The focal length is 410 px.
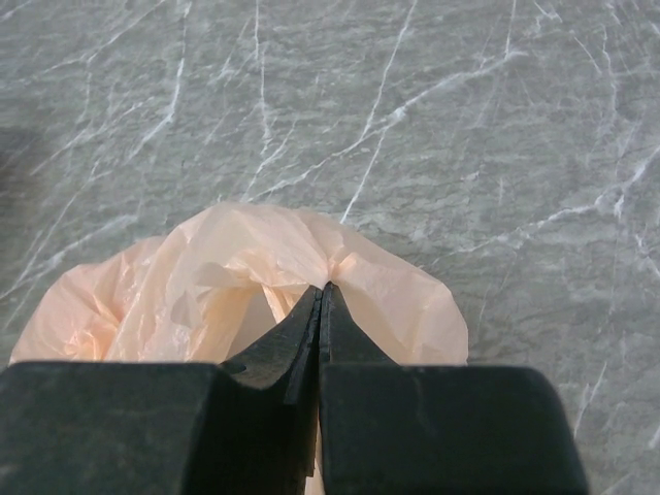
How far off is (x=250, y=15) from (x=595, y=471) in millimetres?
586

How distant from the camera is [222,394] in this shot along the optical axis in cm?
3.7

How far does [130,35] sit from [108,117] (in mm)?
142

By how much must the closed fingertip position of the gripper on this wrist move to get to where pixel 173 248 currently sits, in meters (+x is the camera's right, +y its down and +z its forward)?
(-0.089, -0.017, 0.083)

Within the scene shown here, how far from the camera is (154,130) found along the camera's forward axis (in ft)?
1.52

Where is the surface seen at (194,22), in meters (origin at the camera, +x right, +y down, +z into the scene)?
(-0.191, -0.296, 0.531)

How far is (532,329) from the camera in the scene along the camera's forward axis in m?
0.31

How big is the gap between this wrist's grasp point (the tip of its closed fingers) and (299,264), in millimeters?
33

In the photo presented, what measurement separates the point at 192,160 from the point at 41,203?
179mm

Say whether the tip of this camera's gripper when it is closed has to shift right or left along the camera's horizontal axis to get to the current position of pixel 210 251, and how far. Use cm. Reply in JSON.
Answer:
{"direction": "left", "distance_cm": 6.2}

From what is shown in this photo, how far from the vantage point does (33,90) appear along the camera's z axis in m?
0.53

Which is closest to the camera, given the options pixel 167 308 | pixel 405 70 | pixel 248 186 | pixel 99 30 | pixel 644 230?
pixel 167 308

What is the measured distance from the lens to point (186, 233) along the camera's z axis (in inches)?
9.12

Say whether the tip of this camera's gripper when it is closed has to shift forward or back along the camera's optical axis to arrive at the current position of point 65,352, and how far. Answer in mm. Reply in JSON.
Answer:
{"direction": "forward", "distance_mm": 91}

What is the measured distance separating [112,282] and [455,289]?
25.0 cm

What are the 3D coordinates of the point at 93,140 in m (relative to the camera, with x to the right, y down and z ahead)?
(-0.288, -0.123, 0.472)

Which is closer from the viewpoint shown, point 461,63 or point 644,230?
point 644,230

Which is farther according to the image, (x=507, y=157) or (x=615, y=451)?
(x=507, y=157)

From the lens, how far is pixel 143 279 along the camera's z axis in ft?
0.78

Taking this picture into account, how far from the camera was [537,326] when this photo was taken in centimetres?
31.1

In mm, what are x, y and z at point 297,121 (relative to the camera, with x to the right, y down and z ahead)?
(-44, -133, 433)

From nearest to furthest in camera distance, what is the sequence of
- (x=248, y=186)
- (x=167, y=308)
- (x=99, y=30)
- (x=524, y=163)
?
(x=167, y=308) → (x=524, y=163) → (x=248, y=186) → (x=99, y=30)

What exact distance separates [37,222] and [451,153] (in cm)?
44.2

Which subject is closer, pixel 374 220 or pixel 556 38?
pixel 374 220

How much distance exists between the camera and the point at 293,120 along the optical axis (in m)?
0.43

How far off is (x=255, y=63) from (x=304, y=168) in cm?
17.1

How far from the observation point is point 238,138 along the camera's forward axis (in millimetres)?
436
